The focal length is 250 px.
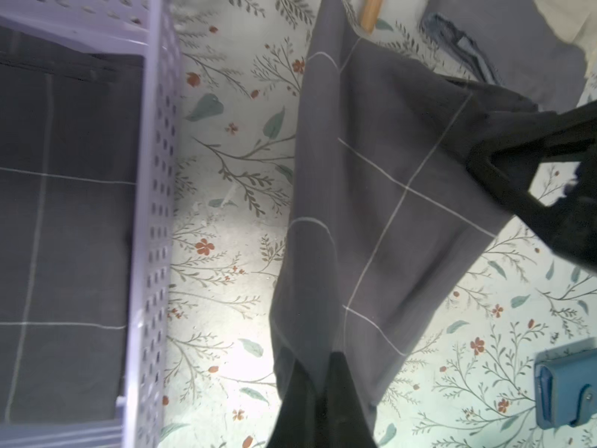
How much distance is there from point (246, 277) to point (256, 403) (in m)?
0.106

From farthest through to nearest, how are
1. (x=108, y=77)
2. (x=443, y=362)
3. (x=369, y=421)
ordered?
(x=443, y=362)
(x=369, y=421)
(x=108, y=77)

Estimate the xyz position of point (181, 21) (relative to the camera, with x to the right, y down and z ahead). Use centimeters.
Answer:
(-10.0, -16.4, 22.3)

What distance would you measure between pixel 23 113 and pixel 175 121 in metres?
0.092

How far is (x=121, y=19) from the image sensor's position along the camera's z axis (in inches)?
8.51

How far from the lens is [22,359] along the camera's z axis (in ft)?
0.620

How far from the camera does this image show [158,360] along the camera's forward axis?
0.641ft

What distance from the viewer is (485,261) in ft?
0.897

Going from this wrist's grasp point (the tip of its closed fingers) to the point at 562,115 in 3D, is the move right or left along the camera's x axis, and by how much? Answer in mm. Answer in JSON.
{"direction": "right", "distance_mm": 120}

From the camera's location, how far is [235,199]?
0.229 m

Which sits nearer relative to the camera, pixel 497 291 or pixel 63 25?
pixel 63 25

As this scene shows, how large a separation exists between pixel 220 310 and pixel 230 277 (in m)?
0.028

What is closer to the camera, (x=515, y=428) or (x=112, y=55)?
(x=112, y=55)

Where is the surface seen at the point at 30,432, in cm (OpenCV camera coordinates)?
(-19.5, 14.2, 19.7)

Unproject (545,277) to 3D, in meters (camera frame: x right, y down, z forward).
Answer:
(0.308, 0.062, 0.289)

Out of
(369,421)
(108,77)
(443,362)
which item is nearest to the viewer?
(108,77)

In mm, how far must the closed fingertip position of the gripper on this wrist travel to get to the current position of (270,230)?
149

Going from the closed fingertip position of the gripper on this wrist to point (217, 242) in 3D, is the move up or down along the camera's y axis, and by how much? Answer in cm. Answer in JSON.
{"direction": "up", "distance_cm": 3.5}

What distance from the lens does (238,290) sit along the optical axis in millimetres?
228

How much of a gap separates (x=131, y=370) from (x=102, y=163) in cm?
13.9

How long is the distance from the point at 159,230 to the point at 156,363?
9.2 centimetres

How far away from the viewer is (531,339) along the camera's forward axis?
28.4 centimetres

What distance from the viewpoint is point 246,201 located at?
230 mm

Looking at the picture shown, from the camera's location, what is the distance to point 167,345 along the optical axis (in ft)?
0.711

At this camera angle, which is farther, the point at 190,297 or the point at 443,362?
the point at 443,362

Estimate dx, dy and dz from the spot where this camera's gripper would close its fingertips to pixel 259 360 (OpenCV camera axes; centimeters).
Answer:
(-4.2, 6.5, 13.4)

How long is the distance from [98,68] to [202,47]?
8.0cm
